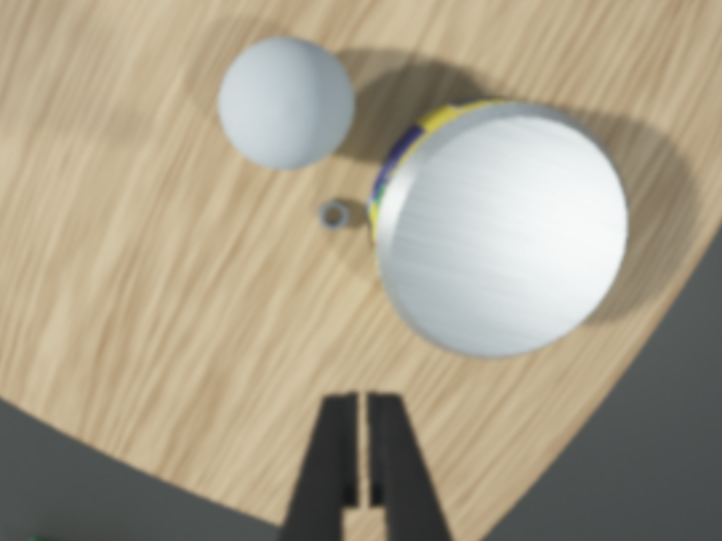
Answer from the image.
The segment joining the can located at (496,225) and the nut located at (339,222) has a length of 0.055 meters.
Measured in 3D, the distance from the ball located at (286,102) to the spot at (265,273) is 0.076 meters.
Between the ball located at (286,102) and the spot at (265,273), the object deeper in the scene is the spot at (265,273).
Between the can located at (496,225) and the nut located at (339,222), the greater distance from the camera belongs to the nut.
